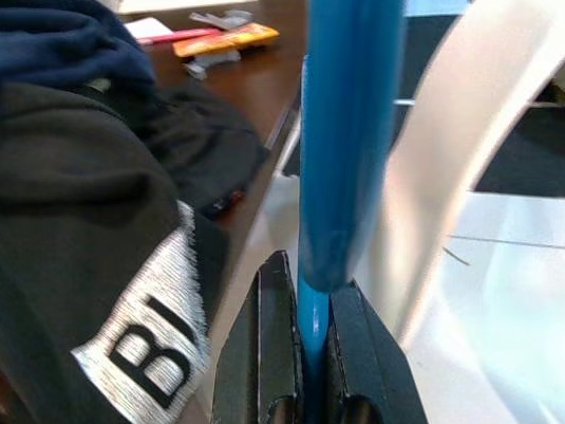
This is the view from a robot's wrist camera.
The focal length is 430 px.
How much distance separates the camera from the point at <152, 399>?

The point at <152, 399> lies at roughly 18.0 cm from the camera.

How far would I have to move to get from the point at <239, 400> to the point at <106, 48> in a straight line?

The point at <239, 400> and the point at <106, 48> are 33.7 cm apart.

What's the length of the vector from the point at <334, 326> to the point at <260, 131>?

The estimated distance from the point at <260, 131> to the point at <334, 326> is 30.3 cm.

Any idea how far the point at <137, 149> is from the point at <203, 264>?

Straight-line distance, the point at <137, 149> to the point at <203, 264>: 7.9 cm.

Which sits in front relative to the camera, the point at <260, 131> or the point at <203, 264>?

Of the two, the point at <260, 131> and the point at <203, 264>, the one nearest the camera is the point at <203, 264>.

